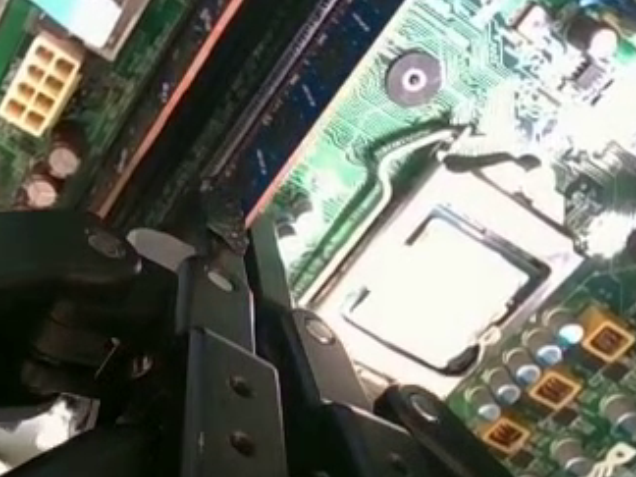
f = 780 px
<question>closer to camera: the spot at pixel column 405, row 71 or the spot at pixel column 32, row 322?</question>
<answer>The spot at pixel column 32, row 322.</answer>
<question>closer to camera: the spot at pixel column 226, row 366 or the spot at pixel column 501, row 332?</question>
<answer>The spot at pixel column 226, row 366.</answer>
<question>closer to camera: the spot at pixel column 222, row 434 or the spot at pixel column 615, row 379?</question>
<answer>The spot at pixel column 222, row 434.</answer>
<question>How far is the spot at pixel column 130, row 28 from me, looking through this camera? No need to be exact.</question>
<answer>6 inches.</answer>
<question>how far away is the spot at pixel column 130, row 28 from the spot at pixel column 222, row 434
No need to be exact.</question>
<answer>4 inches.</answer>
